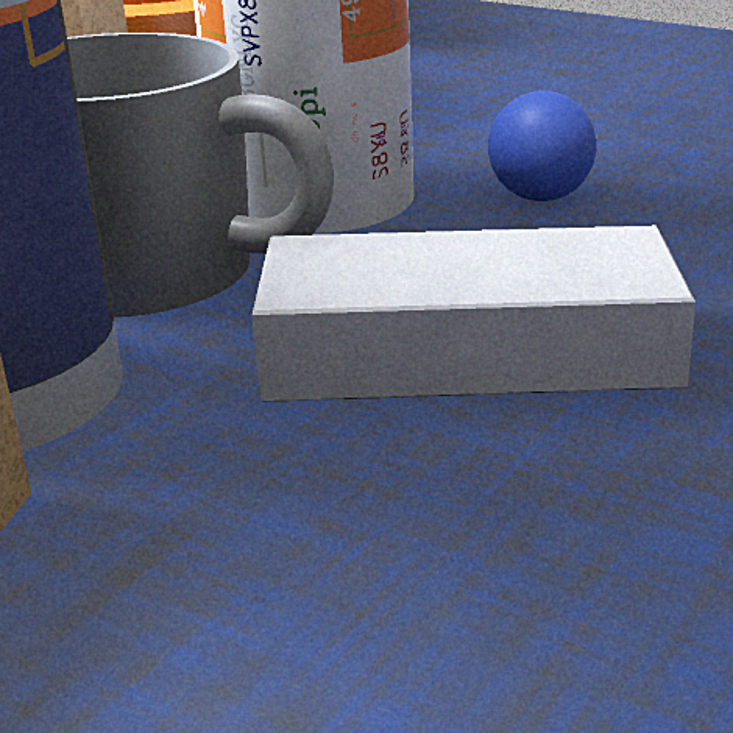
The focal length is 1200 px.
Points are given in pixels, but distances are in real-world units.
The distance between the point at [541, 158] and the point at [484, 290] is 0.110 metres.
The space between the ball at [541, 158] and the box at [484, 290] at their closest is 0.068 metres.
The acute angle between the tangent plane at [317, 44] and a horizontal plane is 90°.
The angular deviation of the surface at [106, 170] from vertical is 2°.
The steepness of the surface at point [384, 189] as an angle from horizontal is 90°.
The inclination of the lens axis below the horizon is 28°.
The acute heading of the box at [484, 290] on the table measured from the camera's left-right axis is 1°.
